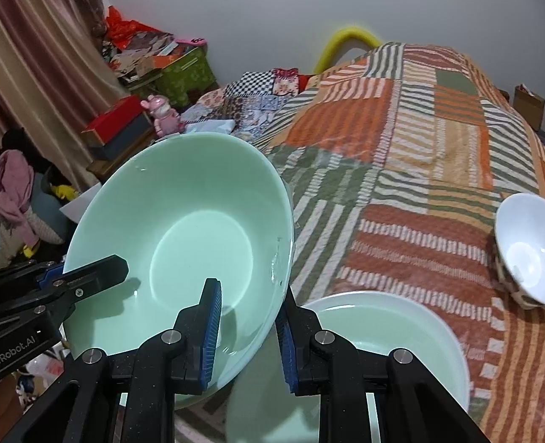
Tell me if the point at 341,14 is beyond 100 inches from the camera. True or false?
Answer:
False
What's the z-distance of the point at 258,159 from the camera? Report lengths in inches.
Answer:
4.8 inches
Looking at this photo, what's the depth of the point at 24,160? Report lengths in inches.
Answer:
31.0 inches
